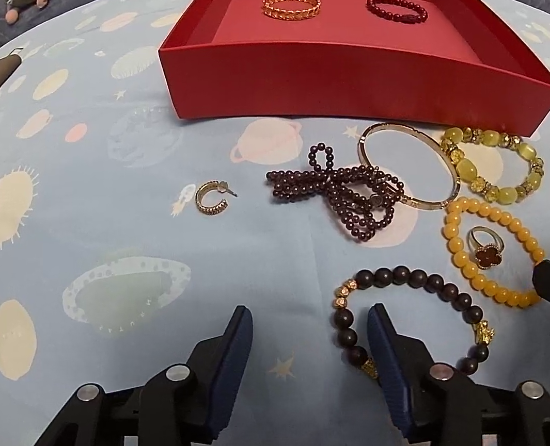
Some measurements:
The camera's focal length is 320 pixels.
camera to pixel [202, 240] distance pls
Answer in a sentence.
By my estimate, pixel [202, 240] is 147 mm from the camera.

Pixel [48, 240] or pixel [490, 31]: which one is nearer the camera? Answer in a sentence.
Between pixel [48, 240] and pixel [490, 31], the one that comes first in depth is pixel [48, 240].

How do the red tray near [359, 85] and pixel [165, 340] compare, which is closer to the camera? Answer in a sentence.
In the comparison between the red tray near [359, 85] and pixel [165, 340], the closer to the camera is pixel [165, 340].

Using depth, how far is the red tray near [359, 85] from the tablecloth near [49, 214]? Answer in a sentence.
The distance of the red tray near [359, 85] from the tablecloth near [49, 214] is about 196 mm.

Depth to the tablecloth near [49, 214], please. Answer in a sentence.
In camera coordinates, the tablecloth near [49, 214] has a depth of 160 mm.

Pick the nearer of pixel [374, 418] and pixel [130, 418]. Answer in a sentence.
Depth-wise, of pixel [374, 418] and pixel [130, 418], the nearer is pixel [130, 418].

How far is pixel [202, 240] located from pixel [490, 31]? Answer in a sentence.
The estimated distance from pixel [490, 31] to pixel [202, 240] is 283 mm.

